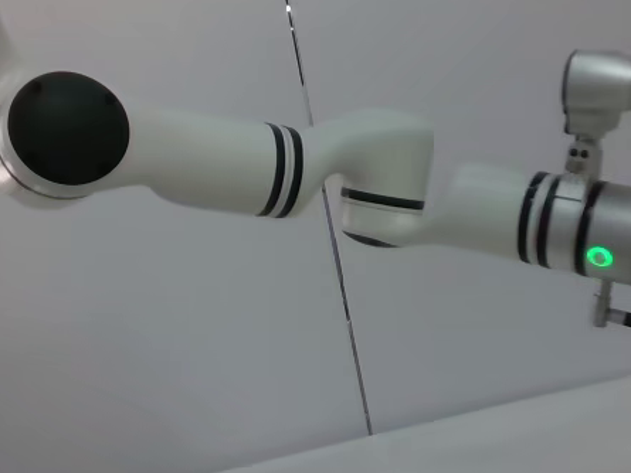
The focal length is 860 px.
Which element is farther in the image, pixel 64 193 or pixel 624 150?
pixel 624 150

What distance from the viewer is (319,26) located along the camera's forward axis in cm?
87.0

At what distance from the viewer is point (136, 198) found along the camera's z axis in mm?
866

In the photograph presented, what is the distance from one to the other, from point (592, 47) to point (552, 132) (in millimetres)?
96

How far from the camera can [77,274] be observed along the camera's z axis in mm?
865

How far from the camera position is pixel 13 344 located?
33.99 inches

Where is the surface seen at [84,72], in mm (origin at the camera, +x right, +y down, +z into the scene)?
(-222, -157, 848)

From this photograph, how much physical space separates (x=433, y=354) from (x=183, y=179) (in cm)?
51.0

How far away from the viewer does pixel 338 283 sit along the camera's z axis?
0.899m

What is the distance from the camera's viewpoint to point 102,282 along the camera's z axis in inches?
34.18

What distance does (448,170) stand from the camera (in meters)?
0.893

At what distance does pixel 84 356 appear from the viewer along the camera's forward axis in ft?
2.856

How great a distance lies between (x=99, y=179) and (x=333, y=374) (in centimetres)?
50.6

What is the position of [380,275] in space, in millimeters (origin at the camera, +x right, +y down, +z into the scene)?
(69, 41, 902)

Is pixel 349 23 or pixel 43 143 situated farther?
pixel 349 23

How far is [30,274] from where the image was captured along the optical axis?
33.89 inches

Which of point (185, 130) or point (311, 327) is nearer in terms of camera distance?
point (185, 130)

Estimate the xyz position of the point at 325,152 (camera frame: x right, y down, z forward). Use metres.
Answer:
(0.006, -0.050, 0.510)

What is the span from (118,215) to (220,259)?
10.9cm

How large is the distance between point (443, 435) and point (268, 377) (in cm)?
18.9

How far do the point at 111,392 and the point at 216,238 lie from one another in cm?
18.8
